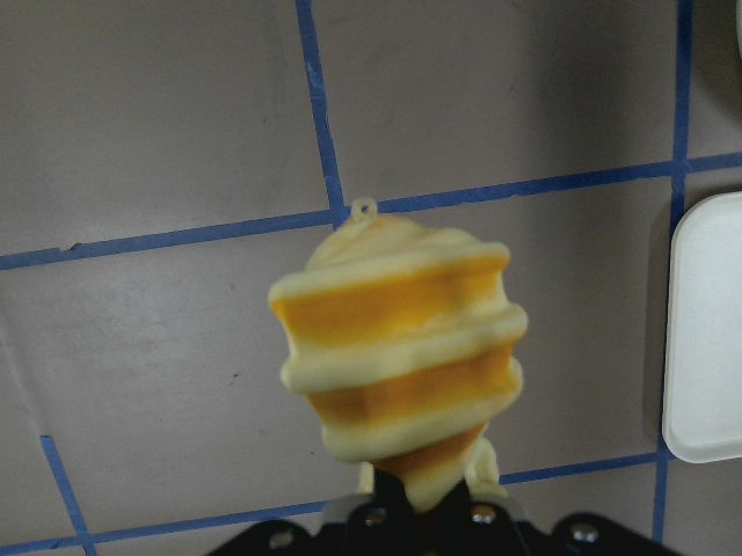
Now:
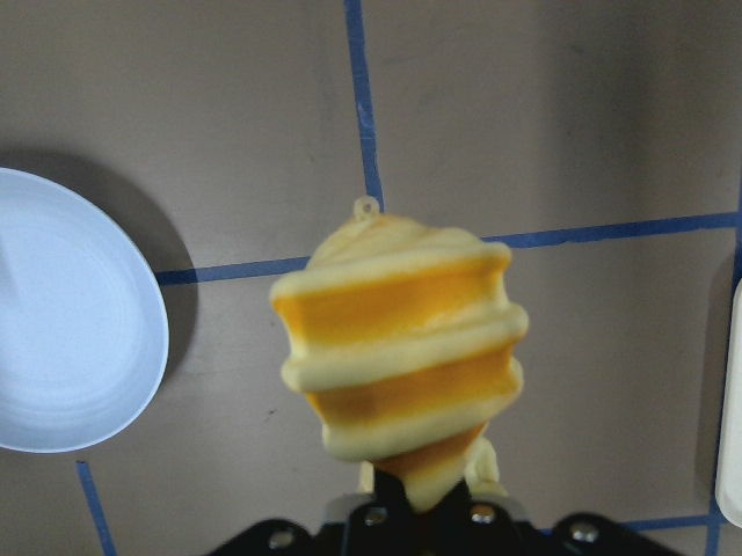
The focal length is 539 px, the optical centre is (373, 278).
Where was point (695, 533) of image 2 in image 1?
[645, 471]
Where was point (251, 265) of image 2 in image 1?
[207, 229]
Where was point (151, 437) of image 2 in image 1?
[115, 407]
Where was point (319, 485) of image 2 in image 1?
[286, 445]
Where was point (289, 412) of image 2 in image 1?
[253, 375]
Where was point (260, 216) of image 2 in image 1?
[214, 179]
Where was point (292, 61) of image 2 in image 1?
[239, 22]
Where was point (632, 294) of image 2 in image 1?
[577, 244]
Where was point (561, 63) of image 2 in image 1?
[502, 20]
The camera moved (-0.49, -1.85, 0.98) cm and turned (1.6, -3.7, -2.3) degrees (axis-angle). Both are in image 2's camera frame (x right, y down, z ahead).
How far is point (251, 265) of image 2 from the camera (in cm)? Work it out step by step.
Match in image 1: (207, 229)
Lens distortion: small
Corrected for the turn = (207, 229) rotated by (-1.6, 3.7, 2.3) degrees = (246, 239)
Parallax in y = 239 − 265 = -26 px
Pixels from centre = 239 − 278 = -39 px
Depth = (focal length × move down − pixels from centre × move ahead) ÷ parallax = (539 × (-1.85) − (-39) × 0.98) ÷ (-26) = (-997.15 − (-38.22)) ÷ (-26) = -958.93 ÷ (-26) = 36.9 cm
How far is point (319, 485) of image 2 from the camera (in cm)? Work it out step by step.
Match in image 1: (286, 445)
Lens distortion: small
Corrected for the turn = (286, 445) rotated by (-1.6, 3.7, 2.3) degrees = (314, 457)
Parallax in y = 457 − 485 = -28 px
Pixels from centre = 457 − 278 = 179 px
Depth = (focal length × move down − pixels from centre × move ahead) ÷ parallax = (539 × (-1.85) − 179 × 0.98) ÷ (-28) = (-997.15 − 175.42) ÷ (-28) = -1172.57 ÷ (-28) = 41.9 cm
